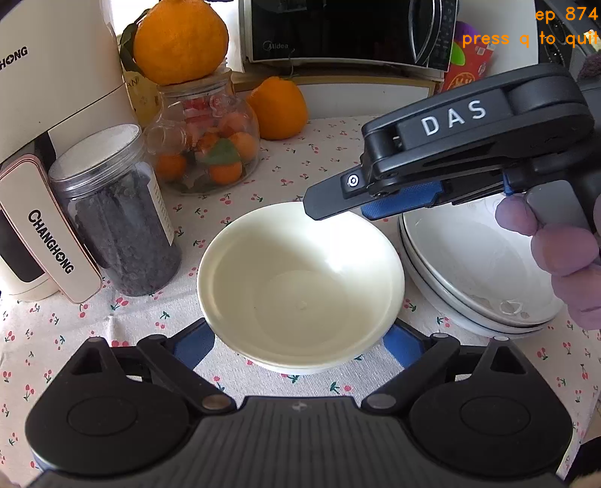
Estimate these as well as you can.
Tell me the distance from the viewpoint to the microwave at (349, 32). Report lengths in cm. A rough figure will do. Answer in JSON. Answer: {"value_cm": 34}
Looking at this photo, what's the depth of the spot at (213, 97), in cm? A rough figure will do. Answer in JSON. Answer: {"value_cm": 24}
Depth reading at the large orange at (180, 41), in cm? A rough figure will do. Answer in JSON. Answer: {"value_cm": 17}
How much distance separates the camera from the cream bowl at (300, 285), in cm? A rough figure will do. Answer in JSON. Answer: {"value_cm": 18}
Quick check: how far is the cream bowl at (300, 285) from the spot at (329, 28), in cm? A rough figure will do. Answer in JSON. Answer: {"value_cm": 41}
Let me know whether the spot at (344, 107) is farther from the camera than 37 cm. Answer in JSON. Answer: {"value": true}
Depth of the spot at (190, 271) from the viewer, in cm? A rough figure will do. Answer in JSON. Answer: {"value_cm": 22}
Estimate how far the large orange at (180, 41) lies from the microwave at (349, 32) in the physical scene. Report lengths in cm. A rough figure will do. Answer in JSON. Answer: {"value_cm": 31}
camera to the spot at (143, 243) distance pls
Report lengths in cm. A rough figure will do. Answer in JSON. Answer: {"value_cm": 18}
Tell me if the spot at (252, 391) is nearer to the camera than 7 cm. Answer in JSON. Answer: {"value": false}
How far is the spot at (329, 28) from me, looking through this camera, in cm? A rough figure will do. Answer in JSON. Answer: {"value_cm": 33}
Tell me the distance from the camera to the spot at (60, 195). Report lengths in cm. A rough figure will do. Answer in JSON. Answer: {"value_cm": 12}
